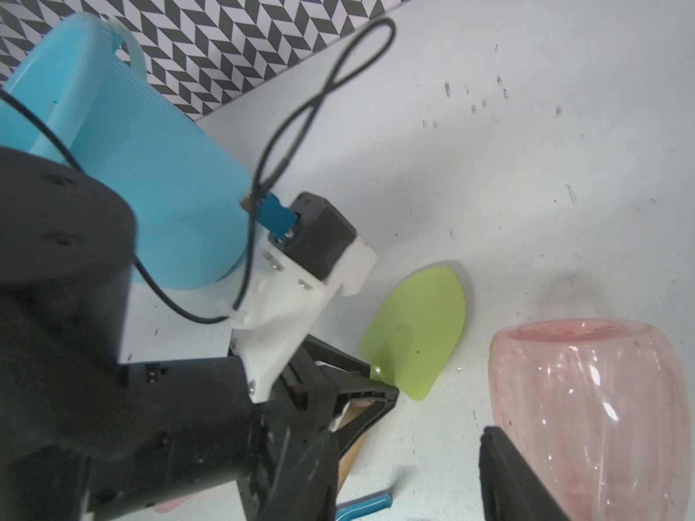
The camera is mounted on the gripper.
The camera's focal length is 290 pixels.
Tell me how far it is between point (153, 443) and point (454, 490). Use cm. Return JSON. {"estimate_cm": 17.5}
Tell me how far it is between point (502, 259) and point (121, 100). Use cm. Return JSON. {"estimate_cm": 31.7}
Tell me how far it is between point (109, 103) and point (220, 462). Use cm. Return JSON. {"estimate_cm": 25.2}
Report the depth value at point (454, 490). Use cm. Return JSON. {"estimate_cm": 18.2}
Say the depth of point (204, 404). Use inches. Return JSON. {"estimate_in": 5.5}
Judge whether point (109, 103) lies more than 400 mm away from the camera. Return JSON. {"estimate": false}
